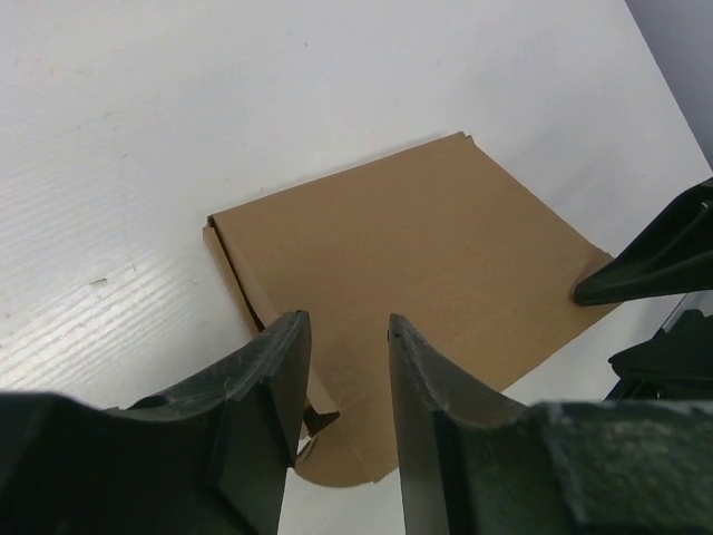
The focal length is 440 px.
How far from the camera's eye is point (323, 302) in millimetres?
212

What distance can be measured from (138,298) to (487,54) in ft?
1.119

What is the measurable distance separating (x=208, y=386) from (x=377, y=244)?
166mm

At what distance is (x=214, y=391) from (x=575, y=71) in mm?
474

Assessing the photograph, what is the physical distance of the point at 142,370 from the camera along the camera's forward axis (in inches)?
9.46

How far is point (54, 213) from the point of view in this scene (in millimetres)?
234

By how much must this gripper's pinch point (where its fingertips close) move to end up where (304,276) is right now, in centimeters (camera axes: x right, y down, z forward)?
(-2.3, -1.2, 7.1)

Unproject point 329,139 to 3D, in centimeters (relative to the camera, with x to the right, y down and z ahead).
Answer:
(-2.1, -9.1, 30.6)

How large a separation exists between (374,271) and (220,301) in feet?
0.326

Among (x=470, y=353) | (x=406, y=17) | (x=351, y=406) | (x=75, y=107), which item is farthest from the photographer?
(x=406, y=17)

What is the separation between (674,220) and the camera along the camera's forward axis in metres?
0.206

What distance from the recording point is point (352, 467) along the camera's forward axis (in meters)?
0.167

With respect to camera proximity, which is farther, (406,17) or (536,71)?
(536,71)

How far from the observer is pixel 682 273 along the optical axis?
0.183m

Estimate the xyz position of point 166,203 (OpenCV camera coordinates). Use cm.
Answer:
(-11.4, -3.9, 25.7)

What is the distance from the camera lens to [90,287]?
0.236 metres

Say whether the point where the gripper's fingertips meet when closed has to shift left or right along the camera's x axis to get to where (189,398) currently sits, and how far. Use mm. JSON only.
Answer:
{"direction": "left", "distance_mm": 25}

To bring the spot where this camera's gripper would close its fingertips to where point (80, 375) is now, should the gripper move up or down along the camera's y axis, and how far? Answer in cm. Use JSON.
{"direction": "down", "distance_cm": 4.0}

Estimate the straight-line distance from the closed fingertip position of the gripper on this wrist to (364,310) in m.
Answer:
0.063

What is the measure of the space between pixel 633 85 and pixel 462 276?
389 millimetres

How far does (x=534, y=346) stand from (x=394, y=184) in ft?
0.417

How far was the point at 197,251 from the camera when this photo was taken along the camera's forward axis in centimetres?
26.0

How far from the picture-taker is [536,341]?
213 mm

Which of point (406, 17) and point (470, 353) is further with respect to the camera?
point (406, 17)

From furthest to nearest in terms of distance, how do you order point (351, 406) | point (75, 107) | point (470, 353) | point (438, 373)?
point (75, 107) > point (470, 353) > point (351, 406) > point (438, 373)

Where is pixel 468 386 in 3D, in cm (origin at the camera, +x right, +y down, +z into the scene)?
(2.1, 2.3, 8.4)

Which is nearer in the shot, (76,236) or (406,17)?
(76,236)
